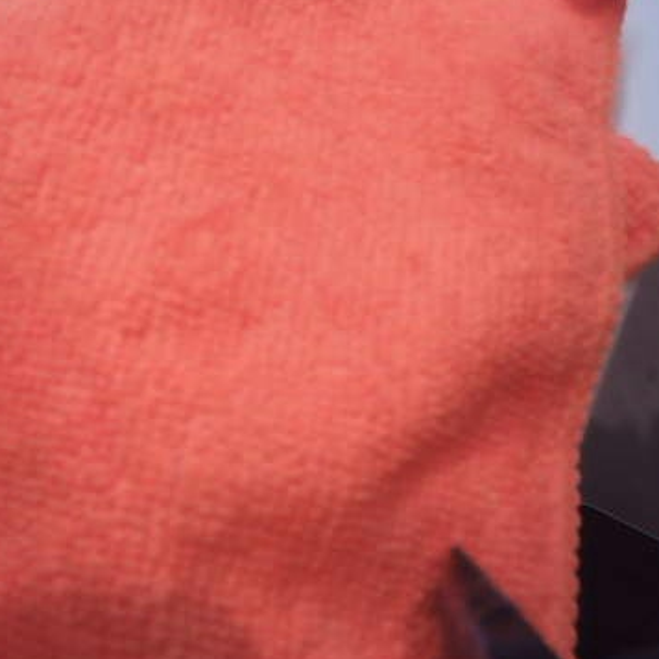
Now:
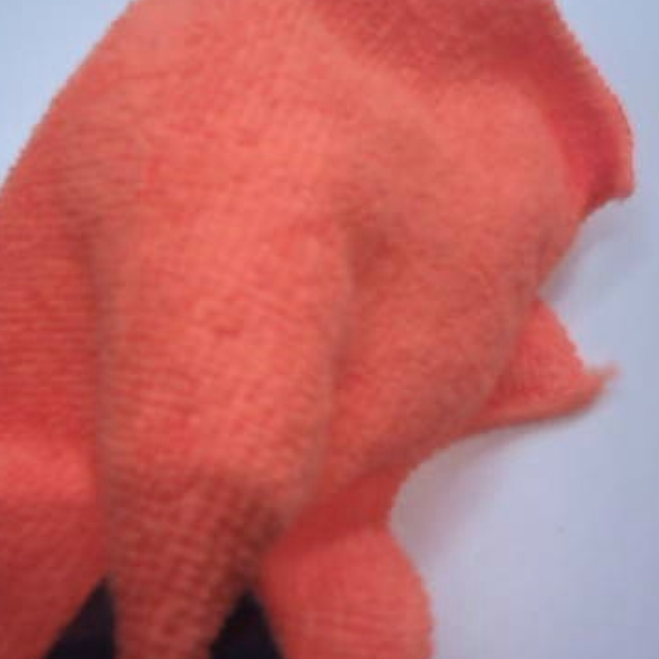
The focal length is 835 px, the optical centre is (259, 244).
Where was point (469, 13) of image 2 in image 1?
moved
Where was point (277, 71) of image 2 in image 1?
moved
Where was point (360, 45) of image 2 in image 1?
moved
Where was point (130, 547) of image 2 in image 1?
moved
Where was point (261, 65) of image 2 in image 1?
moved
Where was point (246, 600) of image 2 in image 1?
on the gripper
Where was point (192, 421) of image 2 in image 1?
moved
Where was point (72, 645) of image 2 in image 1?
on the gripper
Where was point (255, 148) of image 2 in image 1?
moved
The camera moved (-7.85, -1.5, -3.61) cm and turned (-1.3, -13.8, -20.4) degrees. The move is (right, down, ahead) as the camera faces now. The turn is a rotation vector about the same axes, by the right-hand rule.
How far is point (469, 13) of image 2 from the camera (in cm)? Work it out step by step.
In image 1: it moved, so can't triangulate
Depth by eye: about 11.5 cm
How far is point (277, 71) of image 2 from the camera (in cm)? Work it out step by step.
In image 1: it moved, so can't triangulate
Depth by eye: about 9.9 cm
